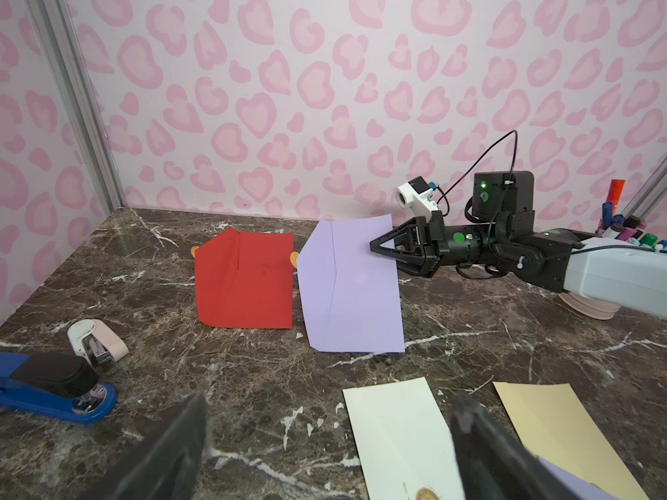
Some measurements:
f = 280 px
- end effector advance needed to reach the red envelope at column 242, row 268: 33.9 cm
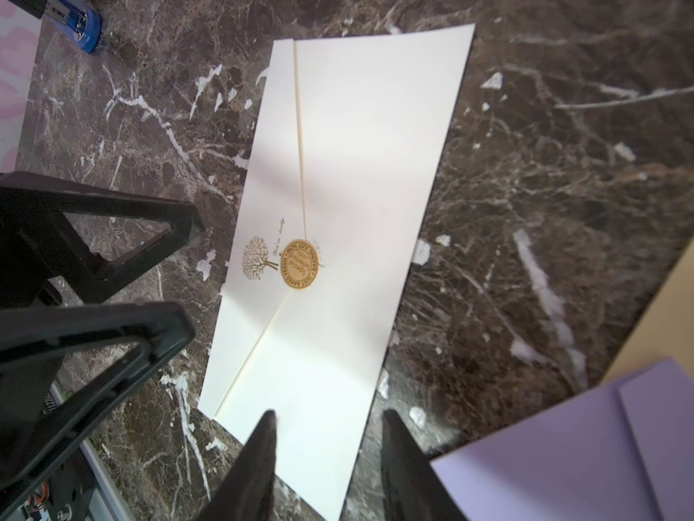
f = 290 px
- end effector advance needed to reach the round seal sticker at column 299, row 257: 8.2 cm
